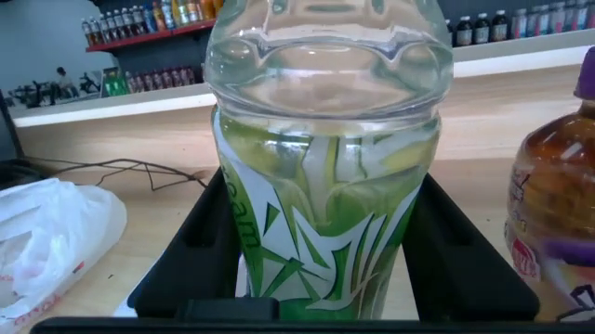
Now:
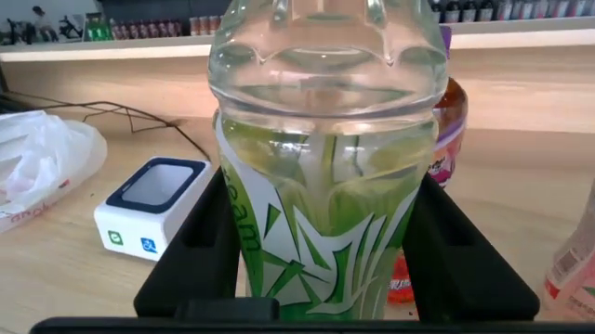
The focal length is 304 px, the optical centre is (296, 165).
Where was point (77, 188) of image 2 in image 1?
[93, 269]
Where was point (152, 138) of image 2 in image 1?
[174, 196]
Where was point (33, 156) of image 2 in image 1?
[44, 234]
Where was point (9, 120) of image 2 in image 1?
[21, 192]
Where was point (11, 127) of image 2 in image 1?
[23, 200]
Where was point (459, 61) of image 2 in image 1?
[527, 81]
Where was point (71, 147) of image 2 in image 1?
[85, 221]
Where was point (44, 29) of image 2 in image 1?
[66, 87]
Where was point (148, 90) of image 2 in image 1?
[167, 142]
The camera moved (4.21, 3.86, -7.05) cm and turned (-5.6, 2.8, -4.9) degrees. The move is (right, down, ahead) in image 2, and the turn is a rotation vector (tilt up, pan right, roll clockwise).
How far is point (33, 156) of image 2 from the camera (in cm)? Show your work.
Same point in image 1: (44, 234)
Lens distortion: small
Corrected for the turn = (44, 234) rotated by (5.6, -2.8, 4.9) degrees = (18, 183)
Disparity in y = 183 − 156 = 27 px
Pixels from centre = 183 − 165 = 18 px
Depth = (focal length × move down − pixels from centre × move ahead) ÷ disparity = (304 × 3.86 − 18 × (-7.05)) ÷ 27 = (1173.44 − (-126.9)) ÷ 27 = 1300.34 ÷ 27 = 48.2 cm
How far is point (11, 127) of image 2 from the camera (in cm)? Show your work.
Same point in image 1: (23, 200)
Lens distortion: small
Corrected for the turn = (23, 200) rotated by (5.6, -2.8, 4.9) degrees = (-5, 146)
Disparity in y = 146 − 127 = 19 px
Pixels from centre = 146 − 165 = -19 px
Depth = (focal length × move down − pixels from centre × move ahead) ÷ disparity = (304 × 3.86 − (-19) × (-7.05)) ÷ 19 = (1173.44 − 133.95) ÷ 19 = 1039.49 ÷ 19 = 54.7 cm
